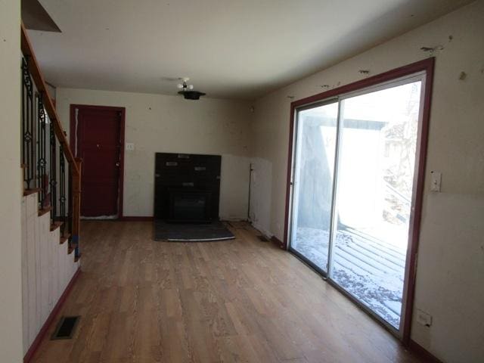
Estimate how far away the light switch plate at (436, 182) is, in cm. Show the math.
Edges: (435, 171), (435, 191)
Real size ≈ 14.0 cm
Size in the image = 191 - 171 = 20 px
Focal length ≈ 350 px
Depth = focal length * real size / size in the image = 350 * 14.0 / 20 = 245.0 cm
